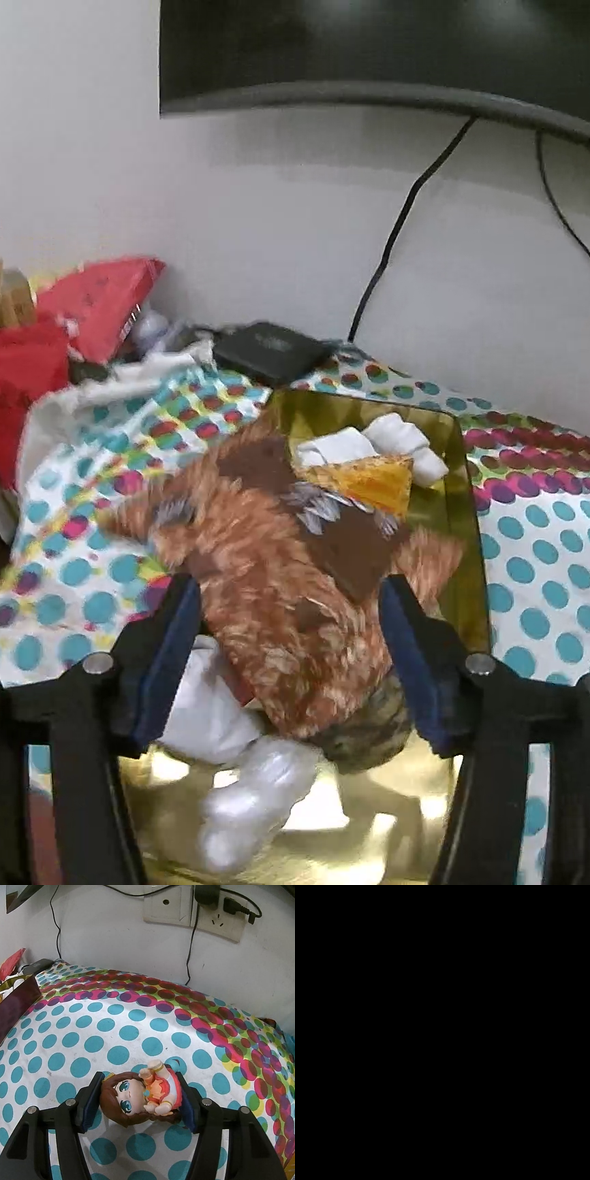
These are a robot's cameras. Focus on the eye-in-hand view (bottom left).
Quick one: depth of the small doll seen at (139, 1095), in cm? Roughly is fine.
Depth: 8cm.
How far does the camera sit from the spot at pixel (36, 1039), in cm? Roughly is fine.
Looks like 15cm.
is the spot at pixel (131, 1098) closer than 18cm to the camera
yes
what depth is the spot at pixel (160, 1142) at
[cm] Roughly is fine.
I'd estimate 9cm.
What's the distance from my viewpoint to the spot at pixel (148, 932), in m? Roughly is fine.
Looks like 0.21m.
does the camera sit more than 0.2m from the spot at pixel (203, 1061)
no
